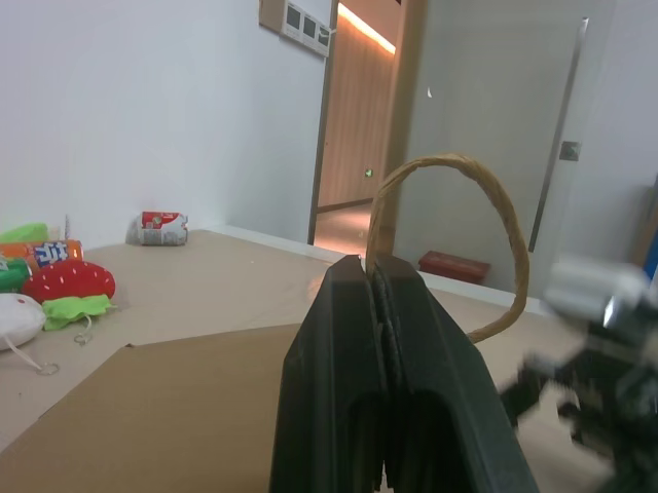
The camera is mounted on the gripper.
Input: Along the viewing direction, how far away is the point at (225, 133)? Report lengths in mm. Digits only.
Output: 928
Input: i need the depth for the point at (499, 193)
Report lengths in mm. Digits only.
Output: 83
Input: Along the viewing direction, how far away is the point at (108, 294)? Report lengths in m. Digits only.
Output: 0.480
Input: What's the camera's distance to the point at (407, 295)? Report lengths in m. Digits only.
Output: 0.071
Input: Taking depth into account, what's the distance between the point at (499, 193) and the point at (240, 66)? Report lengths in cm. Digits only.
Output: 96.4
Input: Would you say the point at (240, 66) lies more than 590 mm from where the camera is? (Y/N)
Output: Y
